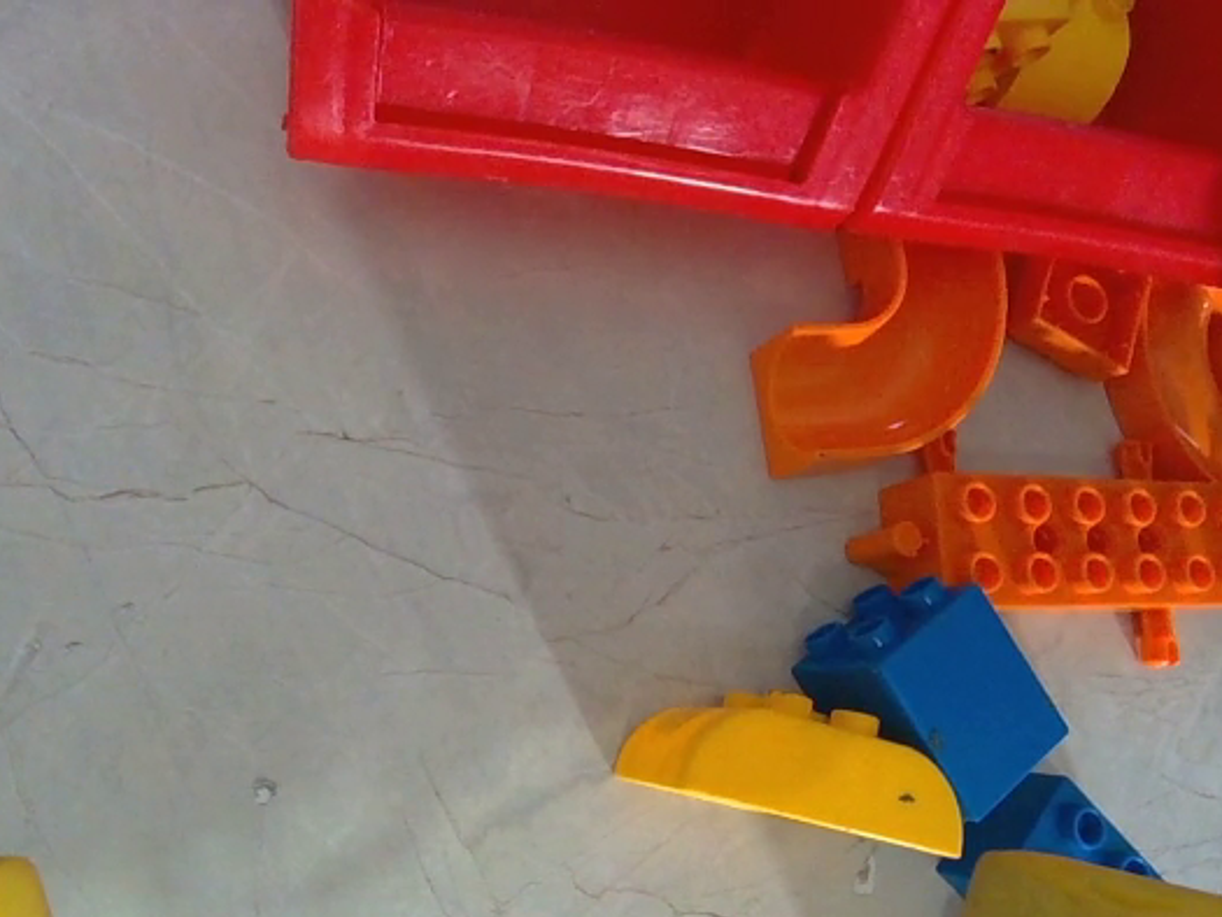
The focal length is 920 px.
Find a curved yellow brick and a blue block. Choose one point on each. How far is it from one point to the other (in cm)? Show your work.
Curved yellow brick: at (755, 755), depth ≈ 17.1 cm
Blue block: at (925, 657), depth ≈ 18.5 cm
Gap in the image plane ≈ 4.2 cm
Depth gap = 18.5 - 17.1 = 1.4 cm
Distance = √(gap in the image plane² + depth gap²) = √(4.2² + 1.4²) = 4.4 cm
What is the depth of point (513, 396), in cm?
20.2
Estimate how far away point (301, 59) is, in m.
0.157
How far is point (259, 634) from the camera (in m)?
0.180
